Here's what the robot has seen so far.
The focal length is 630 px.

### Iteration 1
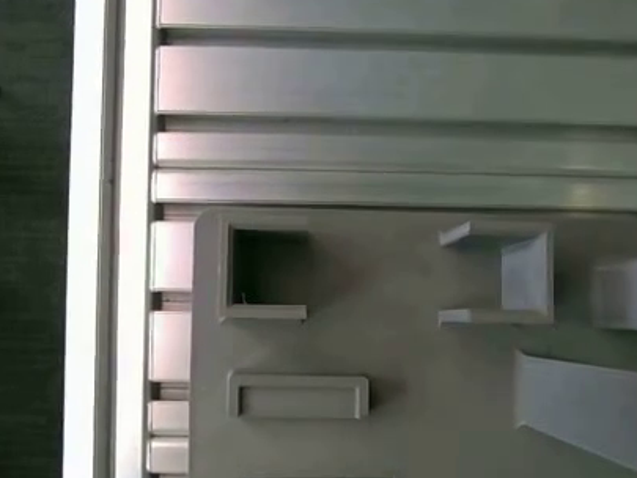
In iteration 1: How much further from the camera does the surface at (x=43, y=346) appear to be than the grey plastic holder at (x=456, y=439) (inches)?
31.9 in.

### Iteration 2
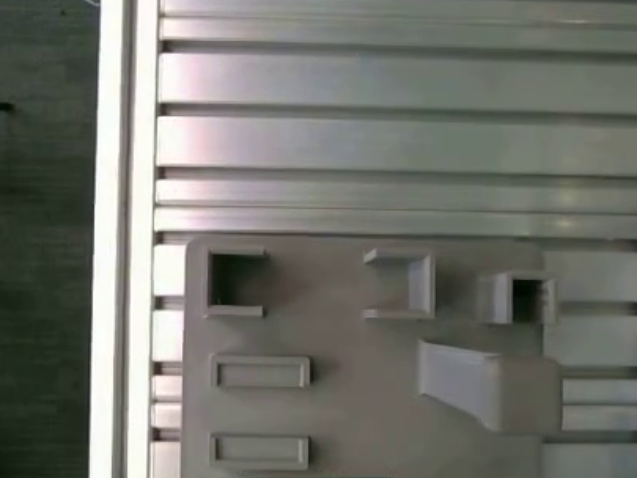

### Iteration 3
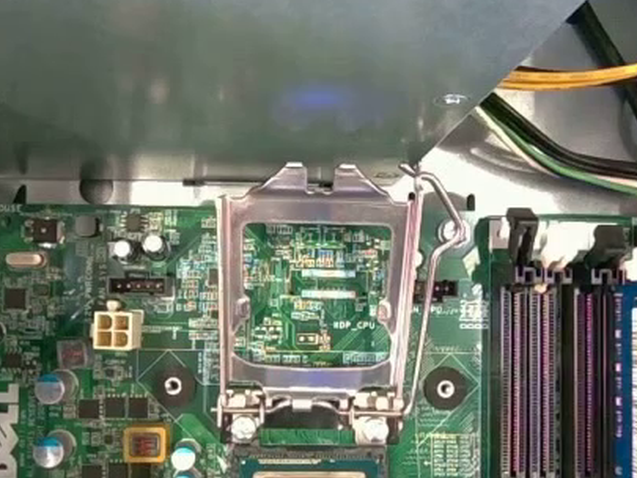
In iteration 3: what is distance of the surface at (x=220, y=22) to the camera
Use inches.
3.2 in.
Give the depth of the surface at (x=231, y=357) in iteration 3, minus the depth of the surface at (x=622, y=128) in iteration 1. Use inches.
-5.3 in.
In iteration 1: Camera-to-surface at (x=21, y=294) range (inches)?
42.9 in.
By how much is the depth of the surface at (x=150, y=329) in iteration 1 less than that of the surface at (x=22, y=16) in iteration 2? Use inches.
38.6 in.
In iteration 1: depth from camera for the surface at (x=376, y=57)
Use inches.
11.5 in.
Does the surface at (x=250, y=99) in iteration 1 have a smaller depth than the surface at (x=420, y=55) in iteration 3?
No.
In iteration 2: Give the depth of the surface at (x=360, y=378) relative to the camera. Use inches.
14.6 in.
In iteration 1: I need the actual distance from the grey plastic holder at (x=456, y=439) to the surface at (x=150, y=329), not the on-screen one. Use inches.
5.6 in.
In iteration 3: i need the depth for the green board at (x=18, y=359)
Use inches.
6.5 in.
